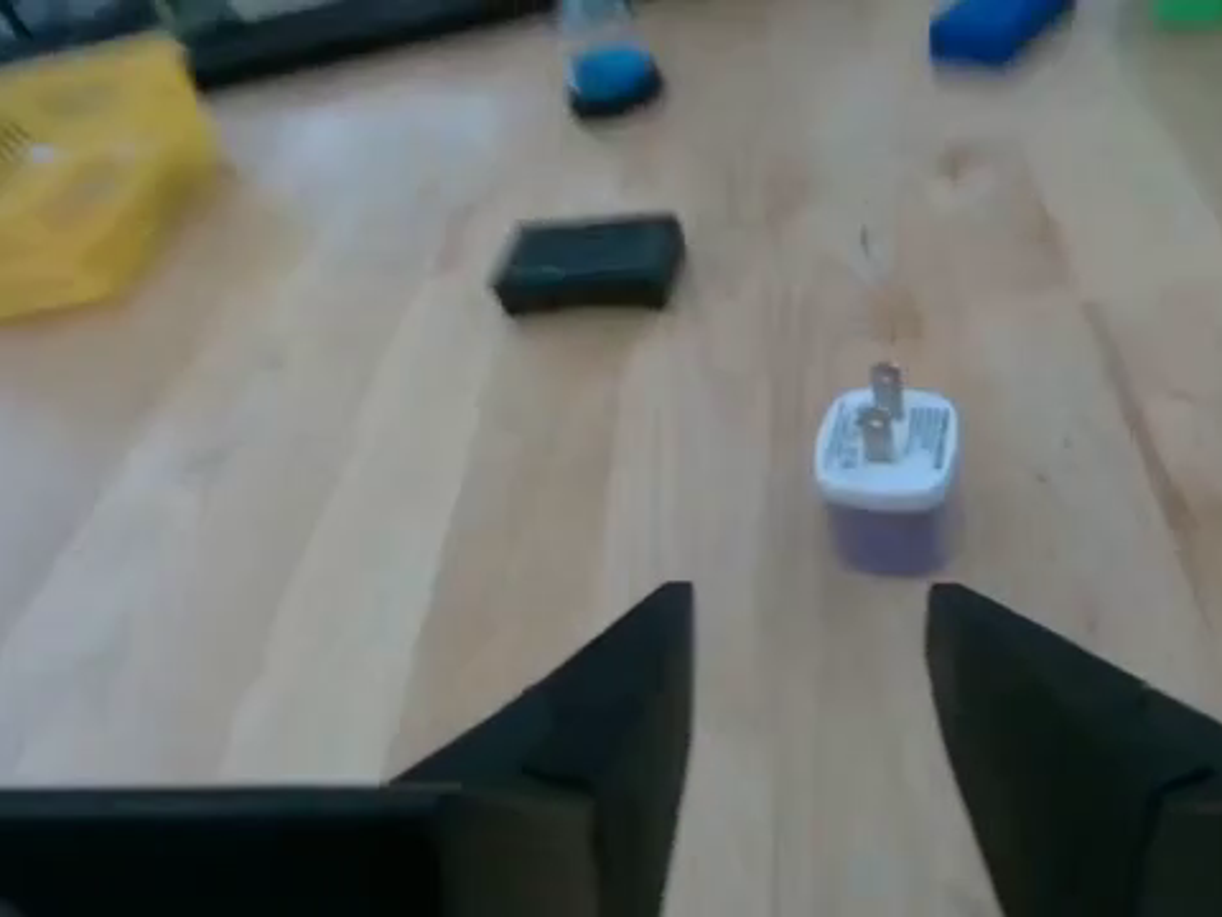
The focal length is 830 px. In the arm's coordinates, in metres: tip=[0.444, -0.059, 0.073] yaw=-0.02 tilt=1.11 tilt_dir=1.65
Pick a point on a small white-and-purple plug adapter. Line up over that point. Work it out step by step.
Small white-and-purple plug adapter: pixel (887, 477)
Where the gripper would land: (857, 813)
Gap right in the picture: about 0.015 m
Gap up in the picture: about 0.056 m
Picture right, in the arm's axes = (cos(yaw), sin(yaw)) = (cos(-0.02), sin(-0.02)) = (1.000, -0.020)
Picture up, in the arm's axes = (-sin(yaw), cos(yaw)) = (0.020, 1.000)
Move = gap right * picture right + gap up * picture up = 0.015 * (1.000, -0.020) + 0.056 * (0.020, 1.000) = (0.016, 0.056) m
Goal = tip + move = (0.444, -0.059) + (0.016, 0.056) = (0.460, -0.003) m
Length of the move = sqrt(0.016^2 + 0.056^2) = 0.058 m
Lined up before the move (within 0.02 m)? 0.058 >= 0.02, so no
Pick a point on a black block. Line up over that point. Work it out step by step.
Black block: pixel (589, 263)
Where the gripper would land: (857, 813)
Gap right in the picture: about -0.071 m
Gap up in the picture: about 0.179 m
Picture right, in the arm's axes = (cos(yaw), sin(yaw)) = (cos(-0.02), sin(-0.02)) = (1.000, -0.020)
Picture up, in the arm's axes = (-sin(yaw), cos(yaw)) = (0.020, 1.000)
Move = gap right * picture right + gap up * picture up = -0.071 * (1.000, -0.020) + 0.179 * (0.020, 1.000) = (-0.067, 0.180) m
Goal = tip + move = (0.444, -0.059) + (-0.067, 0.180) = (0.377, 0.121) m
Length of the move = sqrt((-0.067)^2 + 0.180^2) = 0.192 m
Lined up before the move (within 0.02 m)? 0.192 >= 0.02, so no
